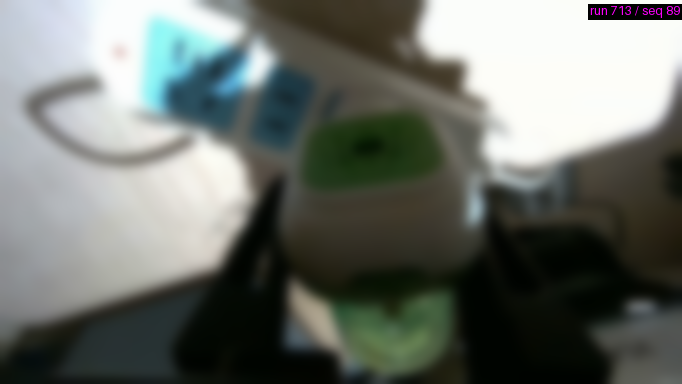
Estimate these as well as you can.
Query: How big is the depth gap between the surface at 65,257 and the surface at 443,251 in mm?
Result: Just about 136 millimeters.
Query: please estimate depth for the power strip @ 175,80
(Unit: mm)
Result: About 134 millimeters from the camera.
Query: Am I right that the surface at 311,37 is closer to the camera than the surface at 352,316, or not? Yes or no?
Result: no
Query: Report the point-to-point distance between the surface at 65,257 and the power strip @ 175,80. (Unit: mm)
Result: Roughly 166 millimeters in a straight line.
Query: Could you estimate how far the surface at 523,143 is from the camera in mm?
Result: Close to 205 millimeters.
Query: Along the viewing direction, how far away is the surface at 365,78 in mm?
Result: 140 millimeters from the camera.
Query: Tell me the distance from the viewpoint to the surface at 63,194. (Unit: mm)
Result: I'd estimate 197 millimeters.
